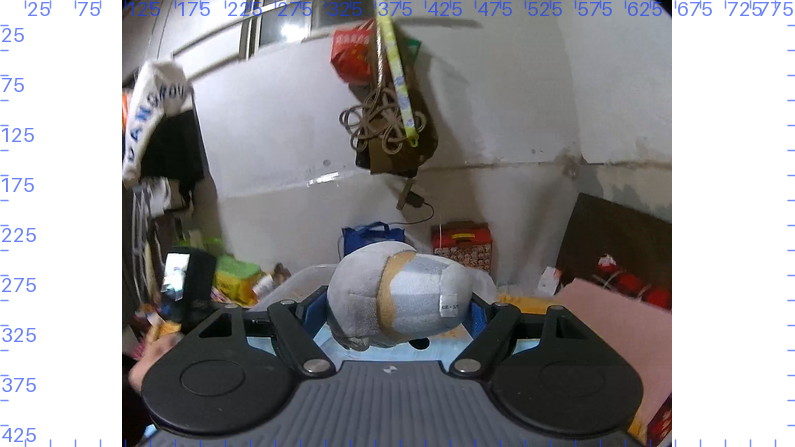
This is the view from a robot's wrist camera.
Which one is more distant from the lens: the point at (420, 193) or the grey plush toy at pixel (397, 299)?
the point at (420, 193)

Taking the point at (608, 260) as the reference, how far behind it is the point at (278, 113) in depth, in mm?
approx. 251 millimetres

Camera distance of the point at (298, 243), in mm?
approx. 1100 millimetres

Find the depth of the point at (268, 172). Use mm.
approx. 1017 millimetres

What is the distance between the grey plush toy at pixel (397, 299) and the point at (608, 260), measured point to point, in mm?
approx. 992 millimetres

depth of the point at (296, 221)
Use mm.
approx. 1073 millimetres

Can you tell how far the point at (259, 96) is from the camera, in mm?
approx. 924 millimetres

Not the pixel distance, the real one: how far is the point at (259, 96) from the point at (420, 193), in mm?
approx. 846 millimetres

